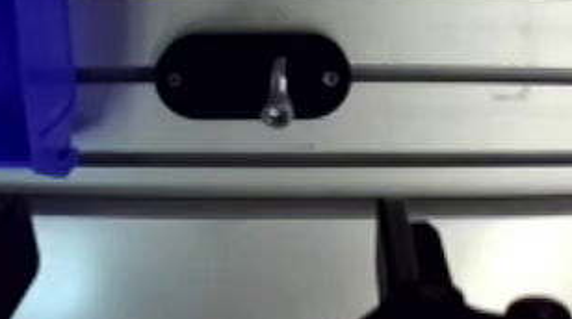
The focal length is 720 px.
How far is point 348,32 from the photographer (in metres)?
0.373

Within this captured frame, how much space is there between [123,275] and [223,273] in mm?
62

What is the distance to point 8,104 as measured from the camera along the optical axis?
1.290ft

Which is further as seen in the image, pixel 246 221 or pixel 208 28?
pixel 246 221

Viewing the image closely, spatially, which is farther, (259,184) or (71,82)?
(259,184)

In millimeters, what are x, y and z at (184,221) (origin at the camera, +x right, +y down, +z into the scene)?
(-58, 36, 407)

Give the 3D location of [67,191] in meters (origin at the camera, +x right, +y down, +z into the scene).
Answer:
(-0.132, 0.020, 0.416)

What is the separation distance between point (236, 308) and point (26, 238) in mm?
274

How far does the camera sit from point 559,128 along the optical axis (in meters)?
0.388

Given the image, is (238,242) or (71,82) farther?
(238,242)

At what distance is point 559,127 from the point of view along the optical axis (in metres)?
0.388

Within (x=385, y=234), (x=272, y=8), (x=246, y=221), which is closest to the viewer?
(x=385, y=234)

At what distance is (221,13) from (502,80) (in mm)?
158

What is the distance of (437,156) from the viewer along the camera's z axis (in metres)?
0.403

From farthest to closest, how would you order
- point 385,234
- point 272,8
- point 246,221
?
1. point 246,221
2. point 272,8
3. point 385,234

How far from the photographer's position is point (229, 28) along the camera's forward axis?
1.230 ft

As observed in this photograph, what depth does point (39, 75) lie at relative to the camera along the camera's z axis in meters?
0.327

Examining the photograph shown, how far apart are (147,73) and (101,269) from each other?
125 millimetres

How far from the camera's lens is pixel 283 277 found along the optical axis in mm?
422

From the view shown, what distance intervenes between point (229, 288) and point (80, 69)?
15.6 centimetres

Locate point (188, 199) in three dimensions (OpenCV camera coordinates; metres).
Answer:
(-0.057, 0.023, 0.413)

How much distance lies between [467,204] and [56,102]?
0.236 meters

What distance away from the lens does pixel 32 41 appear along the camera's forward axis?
0.317m
